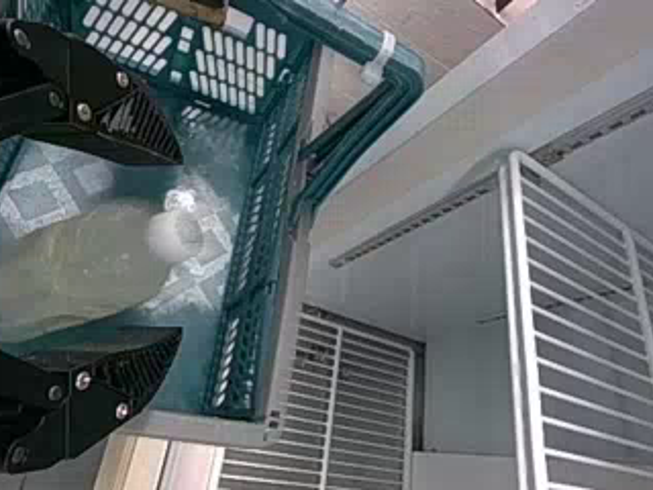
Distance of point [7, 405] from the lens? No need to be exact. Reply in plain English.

In camera coordinates, point [7, 405] has a depth of 11 cm.

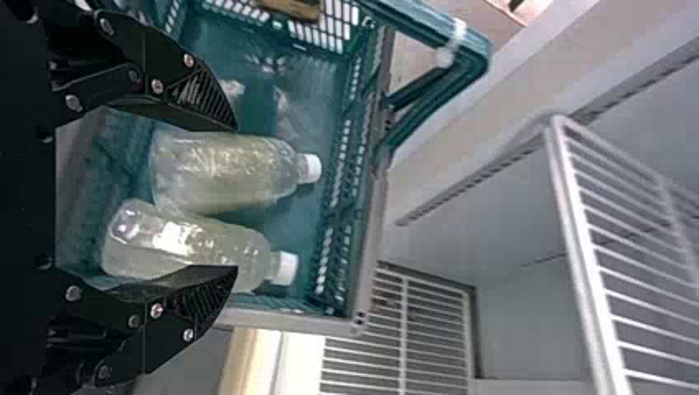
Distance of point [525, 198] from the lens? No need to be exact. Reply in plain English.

In camera coordinates, point [525, 198] has a depth of 45 cm.

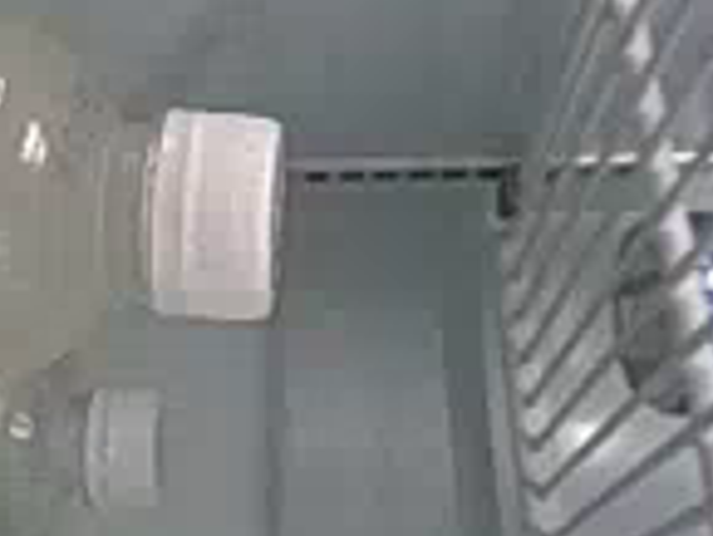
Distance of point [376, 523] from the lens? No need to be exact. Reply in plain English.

In camera coordinates, point [376, 523] has a depth of 43 cm.

